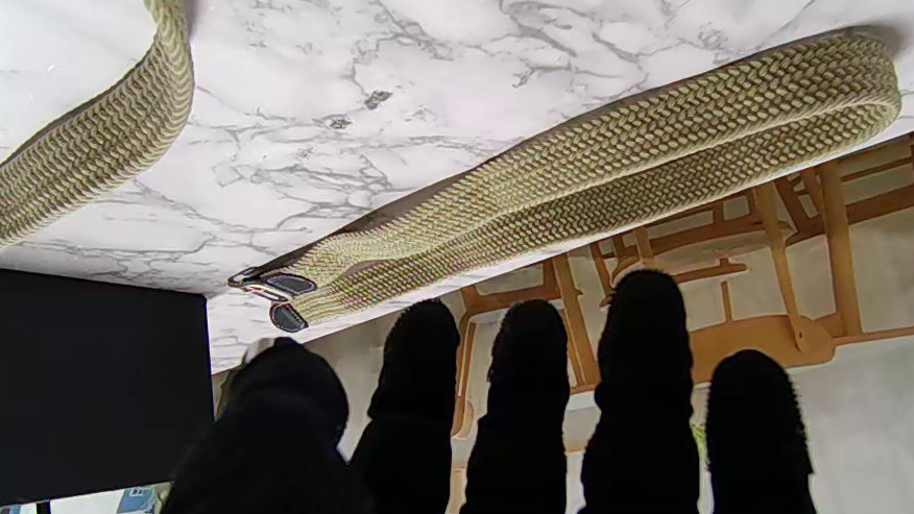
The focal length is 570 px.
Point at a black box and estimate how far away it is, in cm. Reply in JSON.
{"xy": [64, 409], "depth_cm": 36.6}
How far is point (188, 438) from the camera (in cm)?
43.3
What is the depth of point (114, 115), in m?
0.220
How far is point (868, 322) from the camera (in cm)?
54.0
